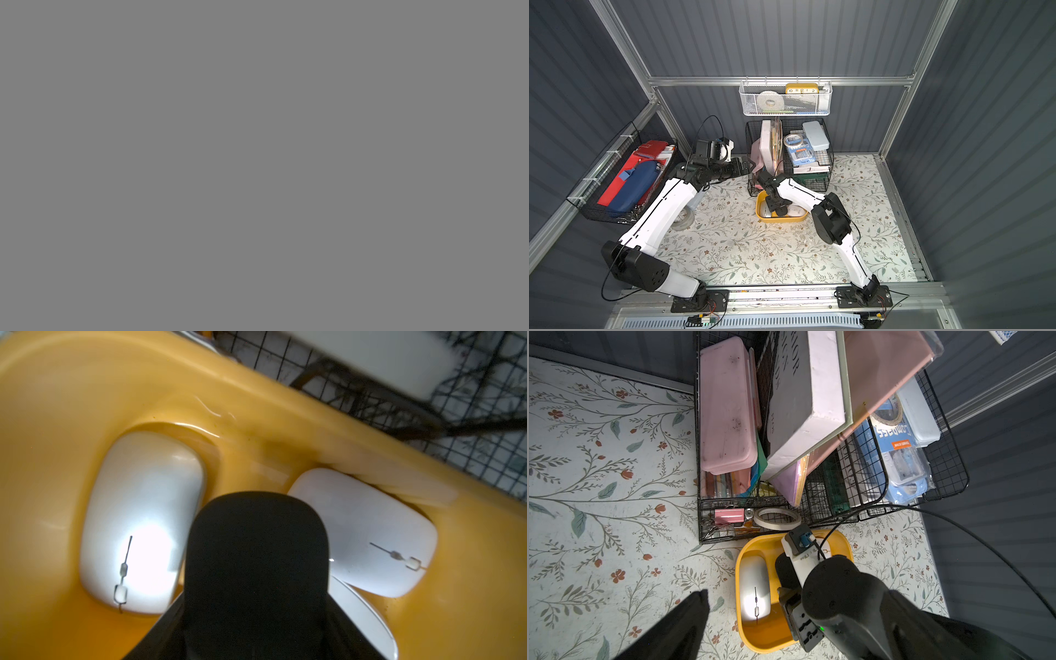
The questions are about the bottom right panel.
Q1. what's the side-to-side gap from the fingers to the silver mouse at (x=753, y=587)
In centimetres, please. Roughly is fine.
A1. Left by 7 cm

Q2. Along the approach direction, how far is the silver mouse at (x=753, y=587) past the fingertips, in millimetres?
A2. 157 mm

